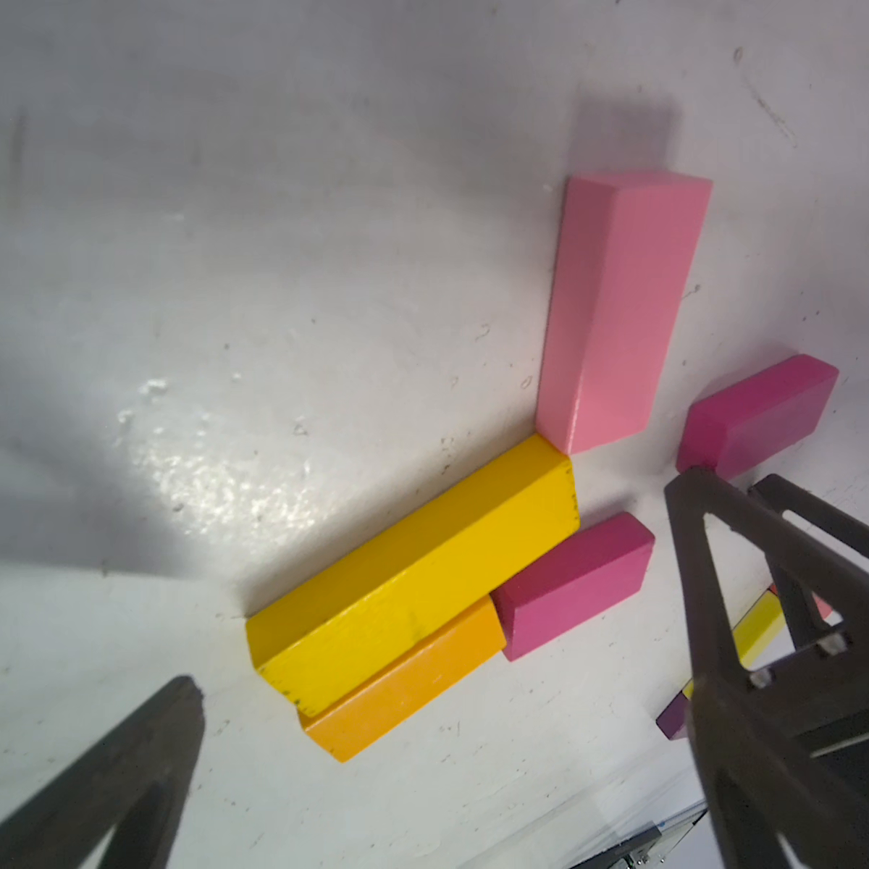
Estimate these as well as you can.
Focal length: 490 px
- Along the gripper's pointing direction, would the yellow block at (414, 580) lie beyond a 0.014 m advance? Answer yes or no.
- Yes
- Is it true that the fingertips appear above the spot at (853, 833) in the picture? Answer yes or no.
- Yes
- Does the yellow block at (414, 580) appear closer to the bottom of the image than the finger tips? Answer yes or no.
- No
